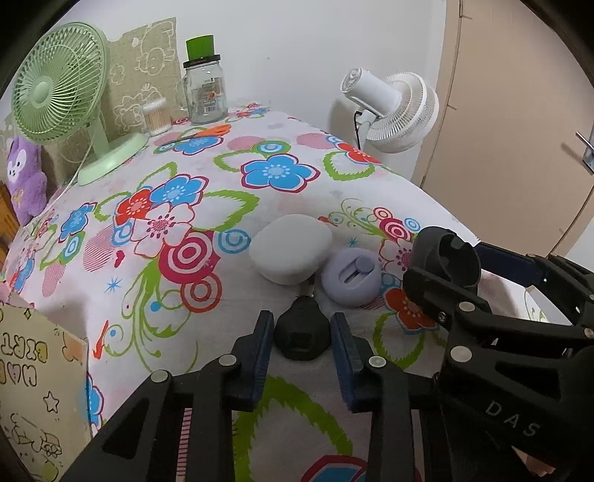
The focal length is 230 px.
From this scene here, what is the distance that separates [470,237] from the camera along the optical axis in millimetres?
177

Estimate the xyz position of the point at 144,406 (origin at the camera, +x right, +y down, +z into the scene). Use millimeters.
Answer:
(-50, 48, 49)

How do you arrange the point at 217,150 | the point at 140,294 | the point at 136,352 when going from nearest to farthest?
the point at 136,352 < the point at 140,294 < the point at 217,150

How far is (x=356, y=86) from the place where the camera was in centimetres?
44.8

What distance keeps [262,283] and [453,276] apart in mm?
121

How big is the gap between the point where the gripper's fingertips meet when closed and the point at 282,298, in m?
0.017

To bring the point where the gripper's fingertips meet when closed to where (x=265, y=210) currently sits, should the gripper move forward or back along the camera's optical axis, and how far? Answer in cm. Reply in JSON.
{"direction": "forward", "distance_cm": 6.0}

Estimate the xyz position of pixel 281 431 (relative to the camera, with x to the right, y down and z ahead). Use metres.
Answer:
(-0.009, 0.087, 0.091)

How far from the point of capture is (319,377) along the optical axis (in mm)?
110

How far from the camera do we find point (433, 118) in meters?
0.443

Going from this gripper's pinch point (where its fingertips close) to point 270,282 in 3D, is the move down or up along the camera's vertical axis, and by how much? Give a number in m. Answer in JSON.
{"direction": "up", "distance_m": 0.020}

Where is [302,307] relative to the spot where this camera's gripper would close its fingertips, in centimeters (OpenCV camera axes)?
(0.2, -0.6, 0.1)

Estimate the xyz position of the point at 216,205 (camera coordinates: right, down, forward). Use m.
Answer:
(-0.075, -0.049, 0.196)

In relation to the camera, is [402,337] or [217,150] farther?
[217,150]

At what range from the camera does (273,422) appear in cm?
9.4

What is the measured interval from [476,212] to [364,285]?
1134 millimetres

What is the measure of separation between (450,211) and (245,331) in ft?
4.110

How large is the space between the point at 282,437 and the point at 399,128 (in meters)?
0.663

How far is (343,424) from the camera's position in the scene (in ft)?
0.305

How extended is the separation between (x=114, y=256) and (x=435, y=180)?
4.249 feet

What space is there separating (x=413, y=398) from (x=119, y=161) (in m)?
0.476

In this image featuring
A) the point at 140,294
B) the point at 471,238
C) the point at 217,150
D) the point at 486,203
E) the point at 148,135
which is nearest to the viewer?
the point at 140,294

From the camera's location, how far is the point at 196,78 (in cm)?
28.8

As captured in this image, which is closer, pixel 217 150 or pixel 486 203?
pixel 217 150

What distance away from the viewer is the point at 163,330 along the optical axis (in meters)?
0.122

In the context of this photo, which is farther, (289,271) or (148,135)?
(148,135)

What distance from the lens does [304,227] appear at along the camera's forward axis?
15.2 cm
